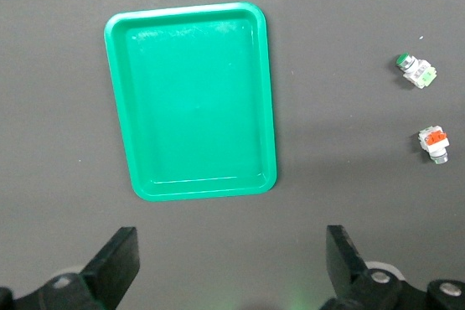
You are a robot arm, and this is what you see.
Query: What's the left-right separation from the fingertips to the green tray at pixel (193,100) (centimeters)? Tell me briefly.
Result: It's 9.8 cm left.
Query: remaining fingertip advance to the green tray at pixel (193,100) (centimeters)? Tell me briefly.
Result: Around 42.0 cm forward.
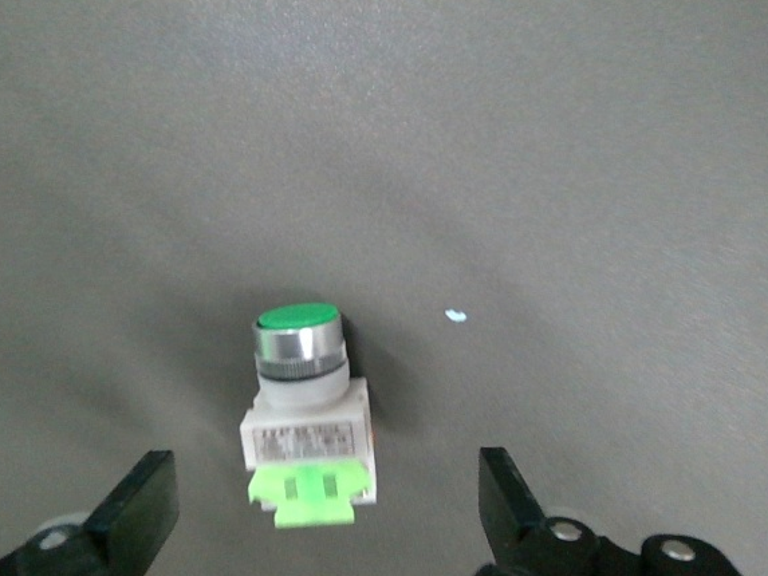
Query: What's the left-right separation from the fingertips to the green-capped button at pixel (304,414) (centimeters)? Tell me briefly.
Result: It's 0.6 cm left.
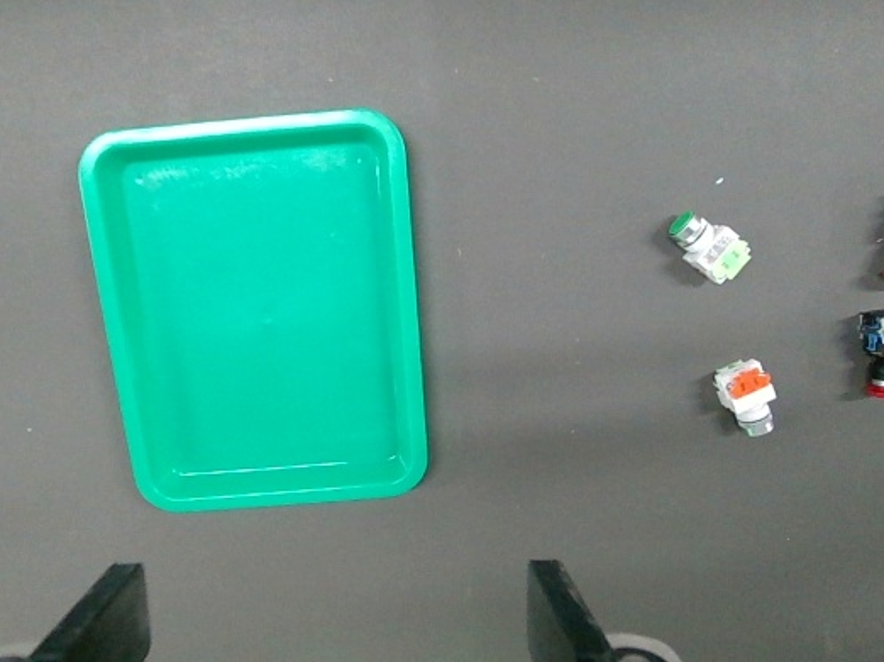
Query: What's the left-right separation from the fingertips to the green tray at pixel (258,308) (centimeters)? Tell me briefly.
Result: It's 9.8 cm left.
